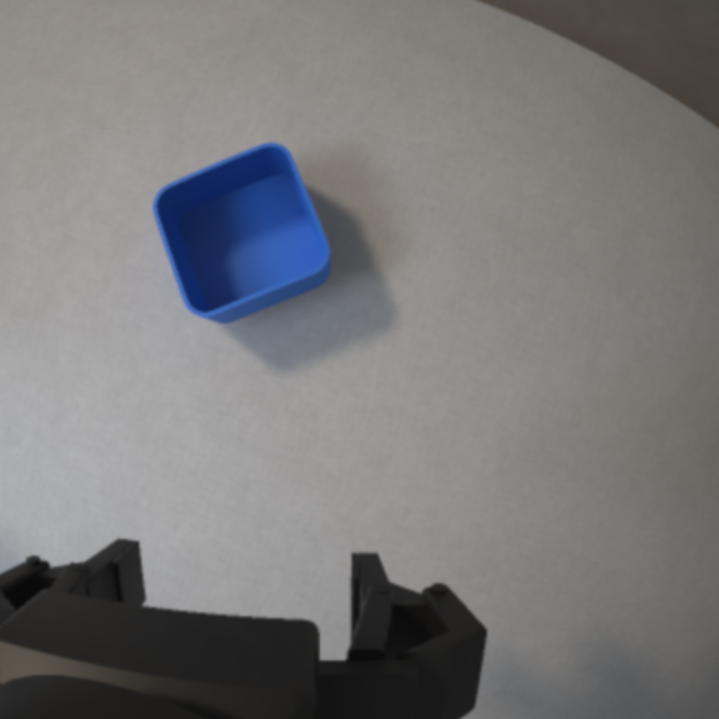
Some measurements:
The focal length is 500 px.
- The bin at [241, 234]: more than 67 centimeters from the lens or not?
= No.
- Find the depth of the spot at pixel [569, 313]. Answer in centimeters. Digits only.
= 37.0
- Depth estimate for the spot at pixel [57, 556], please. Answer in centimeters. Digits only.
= 34.8
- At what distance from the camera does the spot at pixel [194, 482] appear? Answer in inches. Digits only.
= 14.0
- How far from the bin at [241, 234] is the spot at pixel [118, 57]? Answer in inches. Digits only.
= 8.5
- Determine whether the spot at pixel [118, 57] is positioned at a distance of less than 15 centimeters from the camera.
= No.
